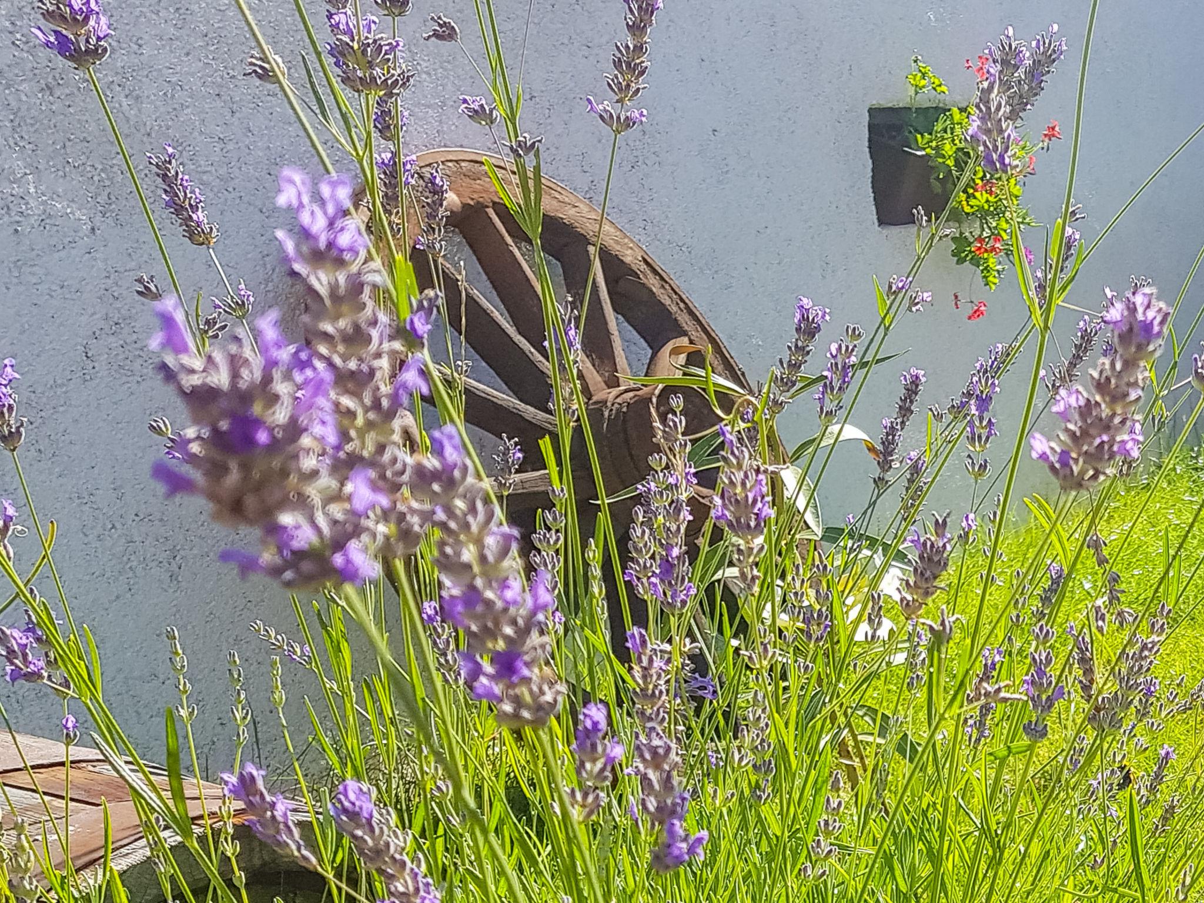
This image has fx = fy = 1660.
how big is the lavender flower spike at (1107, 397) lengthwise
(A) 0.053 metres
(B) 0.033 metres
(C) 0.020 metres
A
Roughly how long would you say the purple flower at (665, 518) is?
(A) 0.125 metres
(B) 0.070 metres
B
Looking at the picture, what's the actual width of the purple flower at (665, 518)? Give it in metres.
0.019 metres
